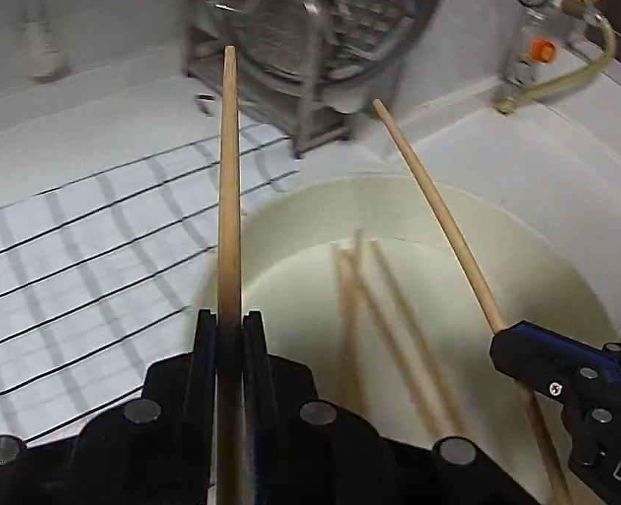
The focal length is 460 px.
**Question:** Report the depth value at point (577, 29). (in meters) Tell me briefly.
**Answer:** Somewhere near 0.546 m.

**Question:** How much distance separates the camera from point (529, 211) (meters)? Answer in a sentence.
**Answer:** It's roughly 0.481 m from the lens.

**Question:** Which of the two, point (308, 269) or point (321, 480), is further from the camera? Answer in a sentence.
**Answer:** The more distant is point (308, 269).

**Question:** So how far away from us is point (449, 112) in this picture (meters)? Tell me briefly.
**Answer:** 0.551 m from the camera.

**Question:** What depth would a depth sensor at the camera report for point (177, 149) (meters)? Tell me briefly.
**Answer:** Close to 0.388 m.

